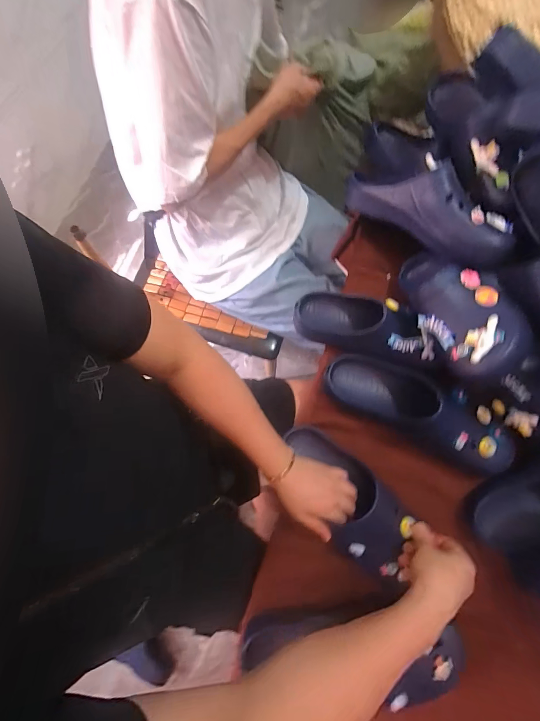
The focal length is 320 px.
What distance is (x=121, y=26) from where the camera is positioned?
455mm

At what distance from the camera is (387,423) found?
540 mm

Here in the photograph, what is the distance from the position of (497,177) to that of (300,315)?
400 mm

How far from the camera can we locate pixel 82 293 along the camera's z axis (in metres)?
0.316

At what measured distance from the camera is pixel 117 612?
39.5 cm

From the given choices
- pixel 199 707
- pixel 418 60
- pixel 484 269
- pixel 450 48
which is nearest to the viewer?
pixel 199 707

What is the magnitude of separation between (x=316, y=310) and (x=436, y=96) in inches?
17.88

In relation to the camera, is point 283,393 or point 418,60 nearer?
point 283,393

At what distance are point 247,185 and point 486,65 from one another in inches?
17.41

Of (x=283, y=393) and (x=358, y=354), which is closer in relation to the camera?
(x=358, y=354)

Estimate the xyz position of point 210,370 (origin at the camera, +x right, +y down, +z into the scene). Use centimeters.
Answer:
(-7.2, 1.5, 39.5)

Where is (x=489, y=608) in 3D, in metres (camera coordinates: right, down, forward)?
(0.331, 0.374, 0.457)

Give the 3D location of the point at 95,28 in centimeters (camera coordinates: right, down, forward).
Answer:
(-25.2, -47.9, 49.6)

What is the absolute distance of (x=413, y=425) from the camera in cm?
52.6

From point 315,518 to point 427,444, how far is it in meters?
0.231

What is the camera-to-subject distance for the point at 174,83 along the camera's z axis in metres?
0.442

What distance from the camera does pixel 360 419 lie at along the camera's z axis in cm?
55.1

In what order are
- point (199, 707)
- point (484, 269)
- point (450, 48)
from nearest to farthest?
point (199, 707), point (484, 269), point (450, 48)

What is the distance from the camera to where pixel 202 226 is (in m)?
0.675

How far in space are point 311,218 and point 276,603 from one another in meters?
0.780

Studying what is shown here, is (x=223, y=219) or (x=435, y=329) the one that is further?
(x=223, y=219)

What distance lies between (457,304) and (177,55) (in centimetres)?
48.9

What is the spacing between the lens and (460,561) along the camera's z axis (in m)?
0.355
